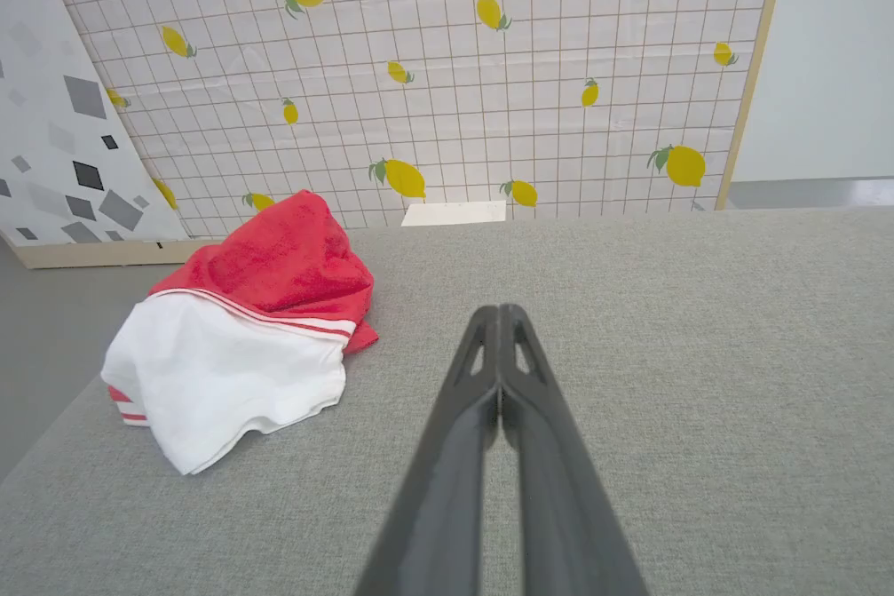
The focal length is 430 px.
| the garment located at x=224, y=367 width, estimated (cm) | 18.4 |
